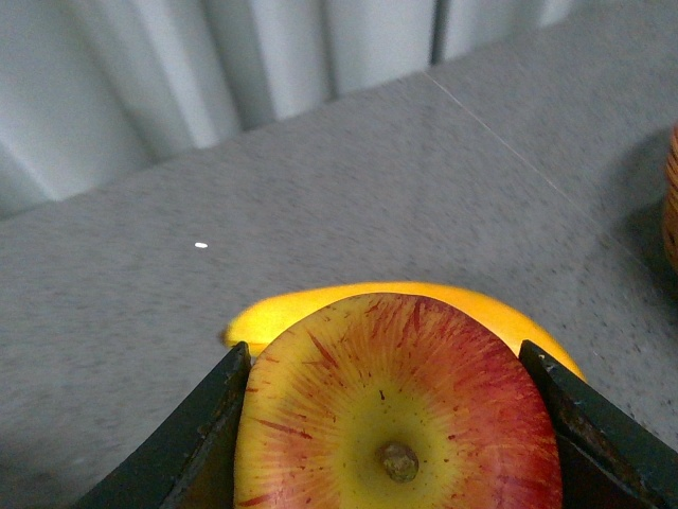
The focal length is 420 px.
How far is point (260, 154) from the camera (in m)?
0.338
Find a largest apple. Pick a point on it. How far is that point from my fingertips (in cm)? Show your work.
Where the fingertips would meet: at (375, 349), depth ≈ 10.2 cm
Largest apple: at (387, 402), depth ≈ 7.6 cm
Forward = object depth - fingertip depth = 7.6 - 10.2 = -2.6 cm
Right of the fingertips ≈ 0.0 cm
Down from the fingertips ≈ 0.4 cm
Straight-line distance = sqrt(forward^2 + right^2 + down^2) = sqrt((-2.6)^2 + 0.0^2 + 0.4^2) = 2.6 cm
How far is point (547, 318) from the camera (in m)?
0.236
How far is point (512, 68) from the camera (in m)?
0.379
